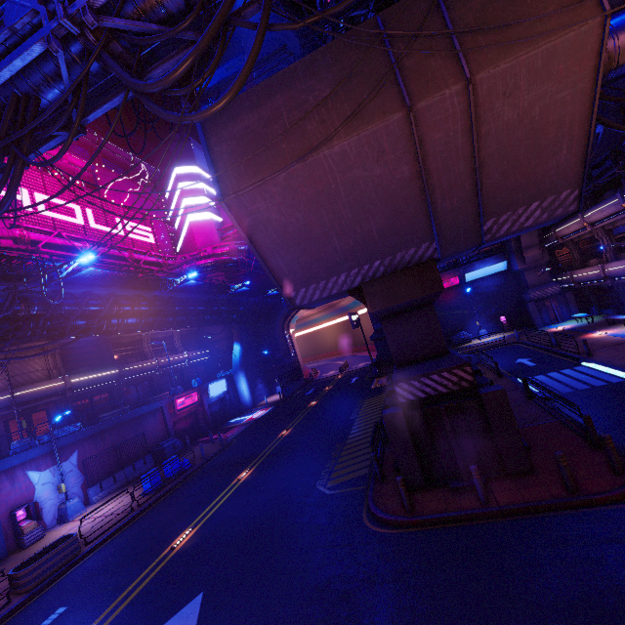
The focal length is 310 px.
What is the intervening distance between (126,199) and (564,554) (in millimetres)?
45440

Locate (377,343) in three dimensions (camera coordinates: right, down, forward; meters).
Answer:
(8.20, 3.88, 39.44)

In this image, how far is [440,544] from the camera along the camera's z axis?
830 cm

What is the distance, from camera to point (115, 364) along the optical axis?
31.3 m

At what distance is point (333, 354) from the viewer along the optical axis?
253 ft

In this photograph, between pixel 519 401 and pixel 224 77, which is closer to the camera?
pixel 519 401

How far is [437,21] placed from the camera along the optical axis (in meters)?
7.73

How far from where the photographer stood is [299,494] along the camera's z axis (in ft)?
43.8

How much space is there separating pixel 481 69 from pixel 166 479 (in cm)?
2373

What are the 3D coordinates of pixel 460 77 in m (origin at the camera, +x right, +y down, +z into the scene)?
(3.60, -5.72, 7.61)

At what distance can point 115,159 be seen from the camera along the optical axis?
40.6 meters

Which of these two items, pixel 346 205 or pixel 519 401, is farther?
pixel 519 401

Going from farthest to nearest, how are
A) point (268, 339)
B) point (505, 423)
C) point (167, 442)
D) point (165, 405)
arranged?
point (268, 339) → point (165, 405) → point (167, 442) → point (505, 423)

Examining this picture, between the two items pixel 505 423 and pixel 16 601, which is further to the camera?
pixel 16 601

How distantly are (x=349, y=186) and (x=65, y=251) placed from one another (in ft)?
96.2

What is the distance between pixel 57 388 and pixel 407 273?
28.8 metres

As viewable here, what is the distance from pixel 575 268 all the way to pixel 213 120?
118 ft

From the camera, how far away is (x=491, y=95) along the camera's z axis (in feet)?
25.4

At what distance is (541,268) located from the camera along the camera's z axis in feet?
108

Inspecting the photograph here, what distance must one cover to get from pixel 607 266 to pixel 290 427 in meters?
28.5

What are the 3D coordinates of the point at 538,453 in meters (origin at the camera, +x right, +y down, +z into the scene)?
(7.71, 4.82, 10.66)

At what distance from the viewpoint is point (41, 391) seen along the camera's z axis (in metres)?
24.4

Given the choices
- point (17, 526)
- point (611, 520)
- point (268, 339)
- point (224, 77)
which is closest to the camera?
point (611, 520)
